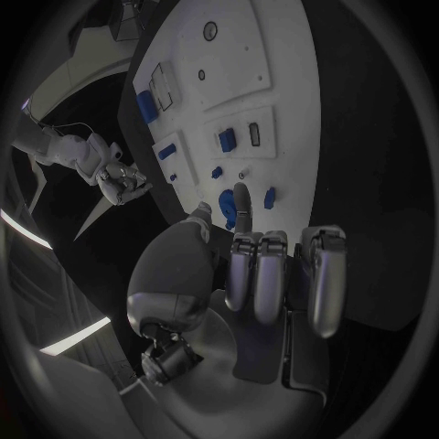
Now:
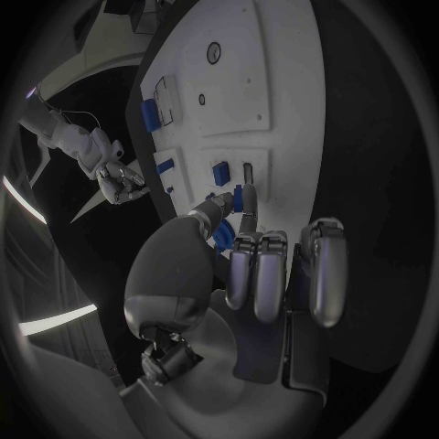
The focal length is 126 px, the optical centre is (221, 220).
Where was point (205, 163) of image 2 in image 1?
[209, 136]
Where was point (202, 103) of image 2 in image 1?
[202, 78]
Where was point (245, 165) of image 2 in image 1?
[251, 125]
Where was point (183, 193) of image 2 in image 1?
[187, 176]
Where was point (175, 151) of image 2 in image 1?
[176, 134]
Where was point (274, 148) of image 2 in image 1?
[277, 104]
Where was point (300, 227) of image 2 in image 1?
[310, 177]
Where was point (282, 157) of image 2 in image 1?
[285, 111]
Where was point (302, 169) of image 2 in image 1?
[305, 118]
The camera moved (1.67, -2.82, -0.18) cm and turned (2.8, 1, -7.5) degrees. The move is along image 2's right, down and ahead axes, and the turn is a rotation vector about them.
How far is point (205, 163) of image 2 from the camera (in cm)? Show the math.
Match in image 1: (209, 136)
Lens distortion: too large to triangulate
Depth ≈ 19.0 cm
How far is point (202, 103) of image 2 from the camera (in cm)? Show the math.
Match in image 1: (202, 78)
Lens distortion: too large to triangulate
Depth ≈ 13.7 cm
